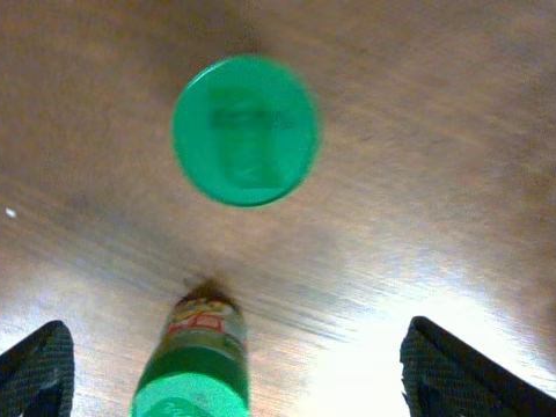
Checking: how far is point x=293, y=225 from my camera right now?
~26.4 cm
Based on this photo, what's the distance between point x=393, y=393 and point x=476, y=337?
~7.9 cm
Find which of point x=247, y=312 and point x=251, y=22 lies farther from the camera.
point x=247, y=312
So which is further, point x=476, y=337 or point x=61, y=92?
point x=476, y=337
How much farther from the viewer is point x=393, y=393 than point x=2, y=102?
~7.3 cm
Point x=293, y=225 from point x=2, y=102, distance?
~20.5 cm
